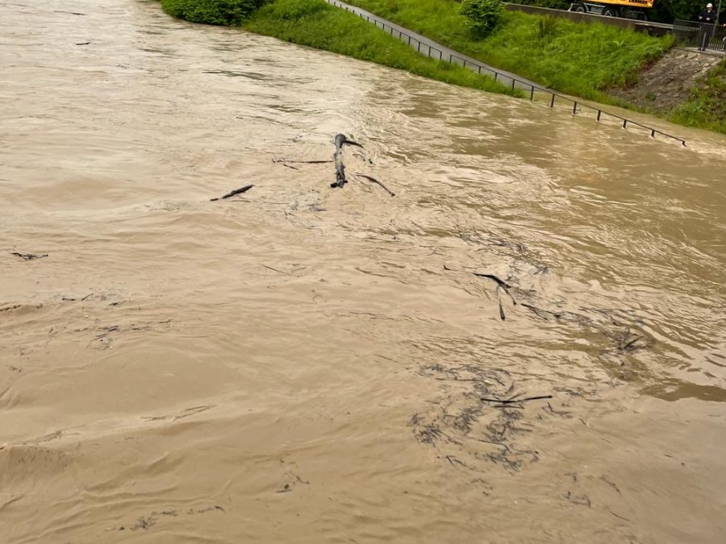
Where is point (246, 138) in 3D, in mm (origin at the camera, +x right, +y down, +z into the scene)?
(-2558, -2944, 16652)

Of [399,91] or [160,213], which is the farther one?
[399,91]

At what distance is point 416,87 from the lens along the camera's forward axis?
90.1ft

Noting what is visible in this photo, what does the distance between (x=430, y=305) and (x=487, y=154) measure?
31.1ft

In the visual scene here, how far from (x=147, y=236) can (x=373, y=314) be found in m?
3.64

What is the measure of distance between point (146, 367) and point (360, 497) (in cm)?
260

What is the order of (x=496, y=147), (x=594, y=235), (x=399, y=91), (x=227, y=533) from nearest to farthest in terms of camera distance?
1. (x=227, y=533)
2. (x=594, y=235)
3. (x=496, y=147)
4. (x=399, y=91)

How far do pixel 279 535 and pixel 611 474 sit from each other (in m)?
2.87

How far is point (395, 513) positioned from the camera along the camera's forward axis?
5632mm

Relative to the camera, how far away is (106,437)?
6114 millimetres

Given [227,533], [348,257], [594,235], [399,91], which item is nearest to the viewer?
[227,533]

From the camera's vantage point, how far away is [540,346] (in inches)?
329

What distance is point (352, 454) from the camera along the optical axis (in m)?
6.25

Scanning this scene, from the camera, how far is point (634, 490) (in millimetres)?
6141

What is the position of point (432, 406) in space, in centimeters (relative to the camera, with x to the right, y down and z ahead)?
(65, 125, 696)

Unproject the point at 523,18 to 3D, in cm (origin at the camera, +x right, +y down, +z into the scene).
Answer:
(737, -1160, 3422)

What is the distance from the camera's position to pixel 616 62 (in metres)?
28.5

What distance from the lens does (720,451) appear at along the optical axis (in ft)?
22.3

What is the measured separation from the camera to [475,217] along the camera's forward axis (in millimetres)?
12759

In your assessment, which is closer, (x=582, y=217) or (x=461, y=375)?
(x=461, y=375)

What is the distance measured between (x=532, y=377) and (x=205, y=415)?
3.31 meters

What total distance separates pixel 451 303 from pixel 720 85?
19.5 m

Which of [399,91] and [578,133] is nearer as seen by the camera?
[578,133]
